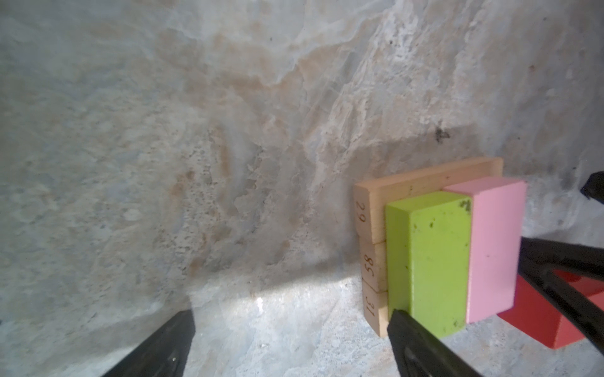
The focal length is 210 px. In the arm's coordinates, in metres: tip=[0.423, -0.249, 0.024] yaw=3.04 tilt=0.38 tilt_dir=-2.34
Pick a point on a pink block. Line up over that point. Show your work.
Pink block: pixel (498, 194)
Spot straight below the gripper: (283, 303)
Gap right in the picture: about 0.086 m
Gap up in the picture: about 0.053 m
Picture right, in the arm's axes = (cos(yaw), sin(yaw)) = (cos(3.04), sin(3.04)) = (-0.995, 0.101)
Picture up, in the arm's axes = (-sin(yaw), cos(yaw)) = (-0.101, -0.995)
Move = gap right * picture right + gap up * picture up = 0.086 * (-0.995, 0.101) + 0.053 * (-0.101, -0.995) = (-0.091, -0.044) m
New position = tip + move = (0.423, -0.249) + (-0.091, -0.044) = (0.332, -0.293) m
Distance to move = sqrt((-0.091)^2 + (-0.044)^2) = 0.101 m
Lined up already (within 0.02 m)? 0.101 >= 0.02, so no
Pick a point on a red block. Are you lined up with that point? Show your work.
Red block: pixel (533, 316)
Spot straight below the gripper: (283, 303)
Gap right in the picture: about 0.148 m
Gap up in the picture: about -0.018 m
Picture right, in the arm's axes = (cos(yaw), sin(yaw)) = (cos(3.04), sin(3.04)) = (-0.995, 0.101)
Picture up, in the arm's axes = (-sin(yaw), cos(yaw)) = (-0.101, -0.995)
Move = gap right * picture right + gap up * picture up = 0.148 * (-0.995, 0.101) + (-0.018) * (-0.101, -0.995) = (-0.145, 0.033) m
New position = tip + move = (0.423, -0.249) + (-0.145, 0.033) = (0.278, -0.216) m
Distance to move = sqrt((-0.145)^2 + 0.033^2) = 0.149 m
Lined up (within 0.02 m)? 0.149 >= 0.02, so no
